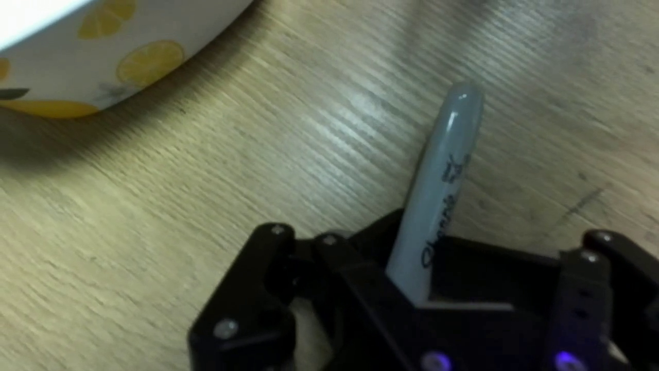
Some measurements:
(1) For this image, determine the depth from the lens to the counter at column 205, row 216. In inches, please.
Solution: 6.6 inches.
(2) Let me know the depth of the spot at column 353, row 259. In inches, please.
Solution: 4.4 inches or so.
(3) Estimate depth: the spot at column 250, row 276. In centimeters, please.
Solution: The spot at column 250, row 276 sits about 10.5 centimeters away.
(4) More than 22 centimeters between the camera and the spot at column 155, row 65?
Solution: no
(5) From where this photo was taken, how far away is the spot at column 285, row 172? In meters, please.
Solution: Somewhere near 0.168 meters.
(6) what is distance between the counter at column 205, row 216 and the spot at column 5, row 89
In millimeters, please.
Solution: Straight line: 80 millimeters.
